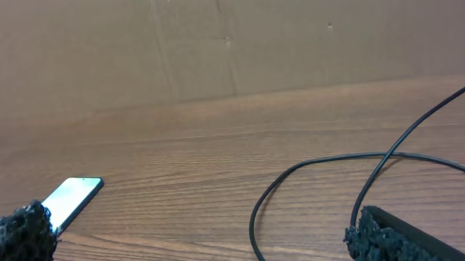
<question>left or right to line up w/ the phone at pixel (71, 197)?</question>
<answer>Left</answer>
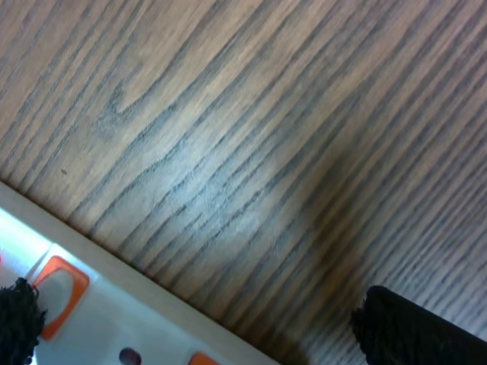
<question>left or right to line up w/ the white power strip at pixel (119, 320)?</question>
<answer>Left</answer>
